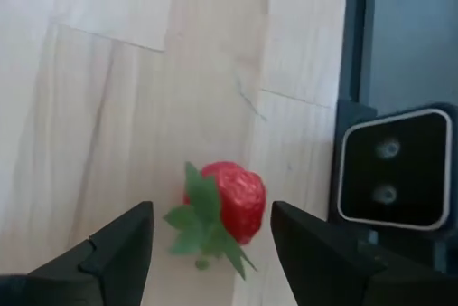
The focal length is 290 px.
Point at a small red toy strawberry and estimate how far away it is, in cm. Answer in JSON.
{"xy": [230, 203], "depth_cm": 10.9}
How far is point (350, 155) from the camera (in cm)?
13.5
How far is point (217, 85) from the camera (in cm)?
13.5
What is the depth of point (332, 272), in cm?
6.9
